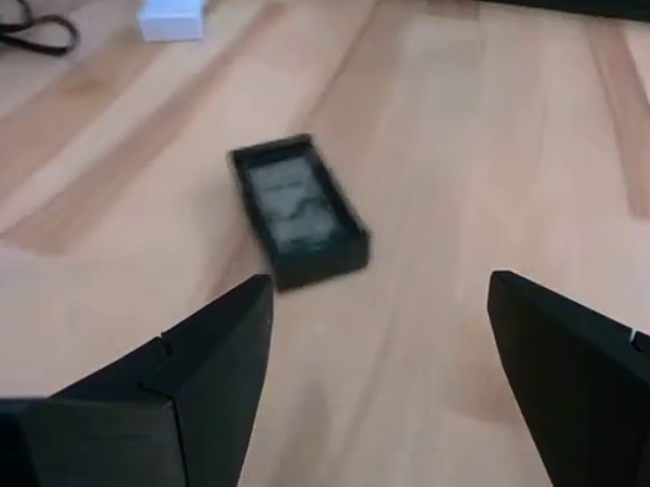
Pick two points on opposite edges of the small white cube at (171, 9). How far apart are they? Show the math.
Real size ~ 3.7 cm
Endpoints: (139, 9), (204, 9)
Size in the image = 204 - 139 = 65 px
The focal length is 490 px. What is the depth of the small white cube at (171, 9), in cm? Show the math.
Depth = focal length * real size / size in the image = 490 * 3.7 / 65 = 27.9 cm
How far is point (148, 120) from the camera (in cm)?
22.8
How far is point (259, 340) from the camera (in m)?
0.093
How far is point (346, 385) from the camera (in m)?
0.139
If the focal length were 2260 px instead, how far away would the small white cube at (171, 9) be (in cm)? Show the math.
Depth = focal length * real size / size in the image = 2260 * 3.7 / 65 = 128.6 cm
